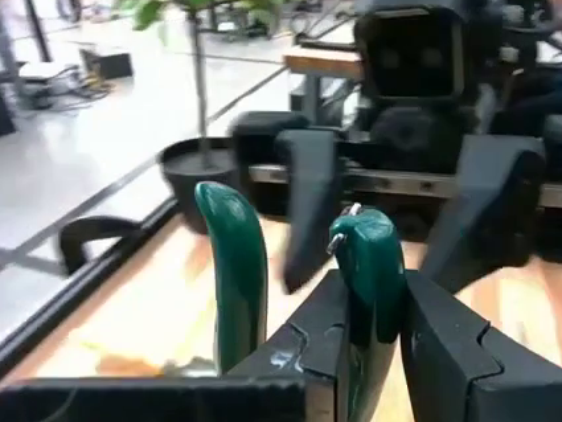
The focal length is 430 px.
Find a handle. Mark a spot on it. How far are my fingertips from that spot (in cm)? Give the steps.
Where the fingertips would meet: pixel (375, 299), depth ≈ 11.0 cm
Handle: pixel (229, 213), depth ≈ 9.0 cm
Forward = object depth - fingertip depth = 9.0 - 11.0 = -2.0 cm
Right of the fingertips ≈ -3.3 cm
Down from the fingertips ≈ -2.1 cm
Total distance = √(forward² + right² + down²) = √((-2.0)² + (-3.3)² + (-2.1)²) = 4.4 cm
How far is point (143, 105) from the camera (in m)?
3.85
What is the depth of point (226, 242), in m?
0.09
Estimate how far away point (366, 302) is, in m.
0.09
